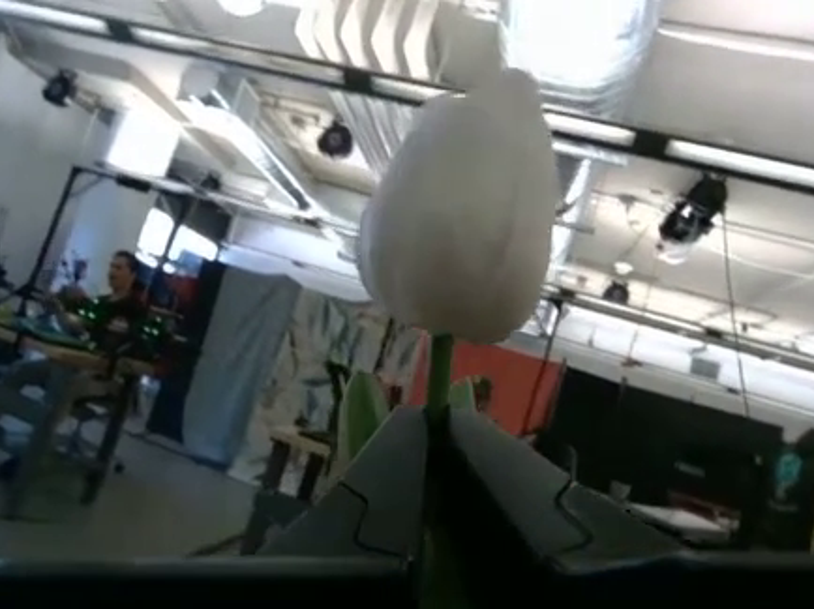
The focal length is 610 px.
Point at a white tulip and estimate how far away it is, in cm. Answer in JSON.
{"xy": [462, 203], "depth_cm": 9.7}
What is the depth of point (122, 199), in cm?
423.1
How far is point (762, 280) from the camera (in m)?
4.867
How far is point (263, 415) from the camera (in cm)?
518.0
